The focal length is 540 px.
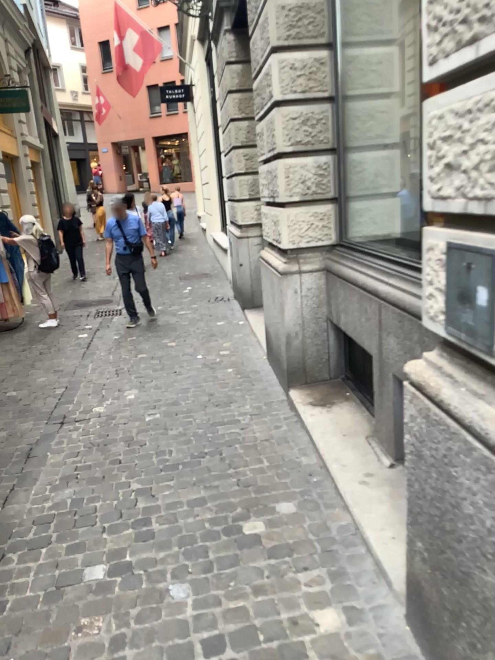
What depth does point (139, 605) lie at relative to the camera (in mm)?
1988

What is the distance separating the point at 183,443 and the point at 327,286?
1.44 meters

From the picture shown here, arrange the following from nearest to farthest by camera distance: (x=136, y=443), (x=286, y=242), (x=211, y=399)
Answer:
(x=136, y=443), (x=286, y=242), (x=211, y=399)

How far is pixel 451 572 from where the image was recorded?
4.57 feet

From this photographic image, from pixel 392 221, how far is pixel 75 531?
2.83 metres

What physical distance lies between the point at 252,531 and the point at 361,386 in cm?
148

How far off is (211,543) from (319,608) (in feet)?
1.95

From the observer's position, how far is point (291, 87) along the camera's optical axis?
139 inches

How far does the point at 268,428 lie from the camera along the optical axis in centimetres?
344

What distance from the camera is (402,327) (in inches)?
98.6

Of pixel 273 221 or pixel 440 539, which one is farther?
pixel 273 221

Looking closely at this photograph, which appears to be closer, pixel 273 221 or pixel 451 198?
pixel 451 198

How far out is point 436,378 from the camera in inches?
55.0

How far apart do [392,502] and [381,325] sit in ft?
2.88

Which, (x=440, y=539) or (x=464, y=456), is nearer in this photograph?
(x=464, y=456)

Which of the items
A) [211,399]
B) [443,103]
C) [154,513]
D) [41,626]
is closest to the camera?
[443,103]

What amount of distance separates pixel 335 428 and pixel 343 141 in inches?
74.4

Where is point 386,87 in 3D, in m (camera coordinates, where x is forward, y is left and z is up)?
(3.62, -0.94, 1.58)

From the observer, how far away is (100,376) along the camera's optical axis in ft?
15.9

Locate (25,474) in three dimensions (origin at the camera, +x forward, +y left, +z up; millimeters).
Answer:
(3131, 1278, -879)

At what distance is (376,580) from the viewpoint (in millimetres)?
2004

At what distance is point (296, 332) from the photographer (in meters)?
3.81

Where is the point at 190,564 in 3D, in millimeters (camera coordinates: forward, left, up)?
(2197, 226, -984)
